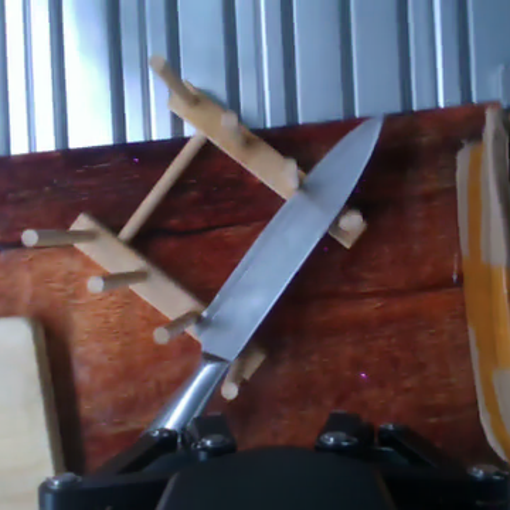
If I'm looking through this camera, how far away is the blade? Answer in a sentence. The camera is separated from the blade by 41.5 centimeters.
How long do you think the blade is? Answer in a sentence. The longest visible dimension of the blade is 18.7 centimeters.
